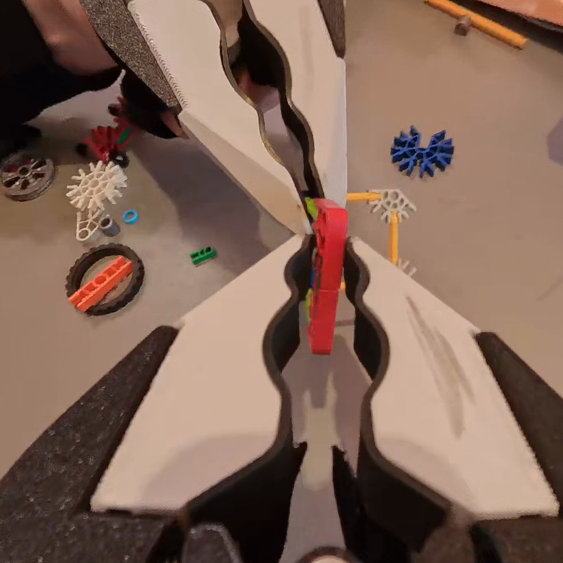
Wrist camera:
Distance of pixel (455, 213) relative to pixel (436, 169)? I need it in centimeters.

~3.3 centimeters

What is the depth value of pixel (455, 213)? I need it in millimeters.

~256 millimeters

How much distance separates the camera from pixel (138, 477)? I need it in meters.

~0.069 meters

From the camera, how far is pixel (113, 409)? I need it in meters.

~0.080 meters

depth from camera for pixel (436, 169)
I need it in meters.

~0.272 meters

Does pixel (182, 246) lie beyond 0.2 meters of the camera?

Yes

